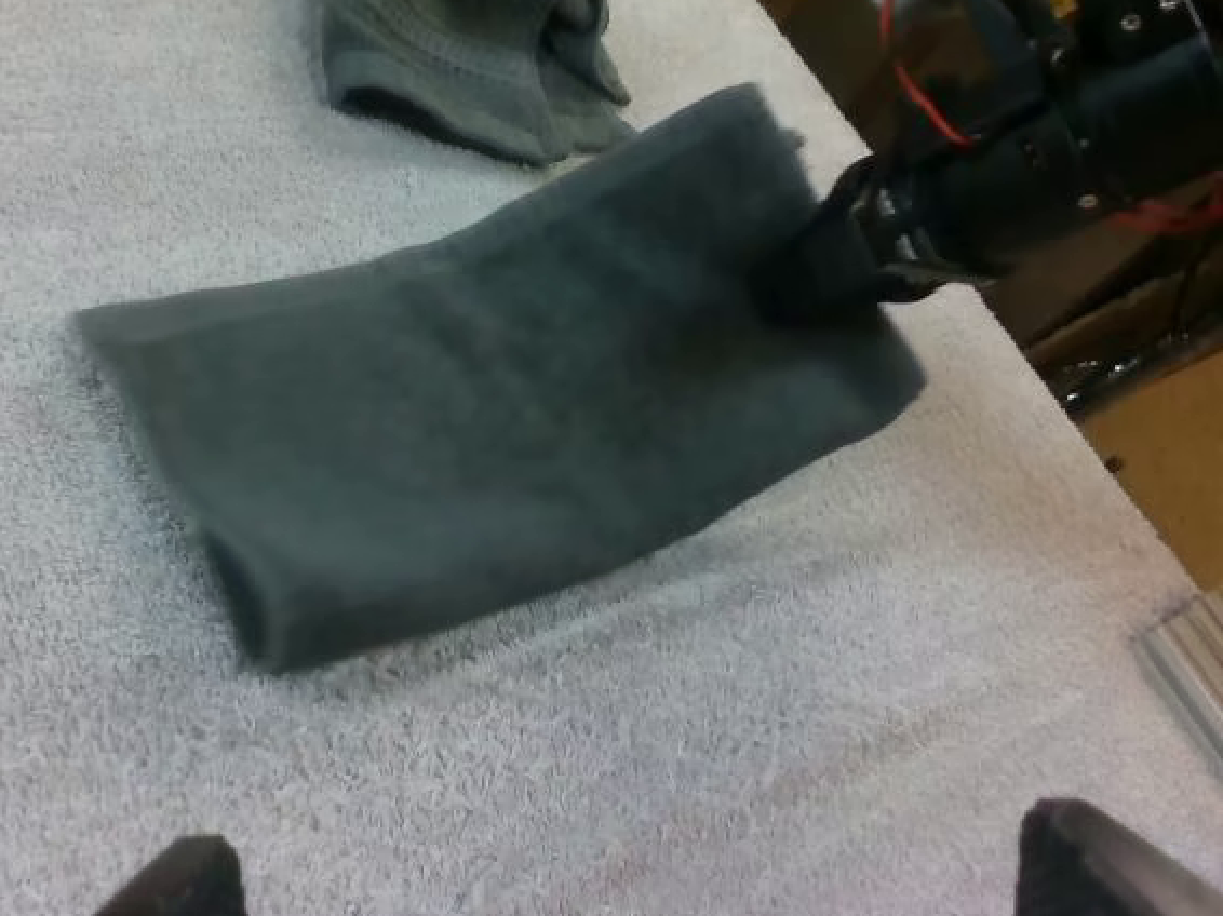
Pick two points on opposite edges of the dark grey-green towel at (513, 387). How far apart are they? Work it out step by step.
Actual span: about 14.8 cm
Edge pixels: (460, 232), (580, 579)
Span in pixels = sqrt((580 - 460)^2 + (579 - 232)^2) = 367 px
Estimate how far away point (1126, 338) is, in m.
1.244
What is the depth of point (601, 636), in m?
0.473
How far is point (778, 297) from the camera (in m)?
0.504
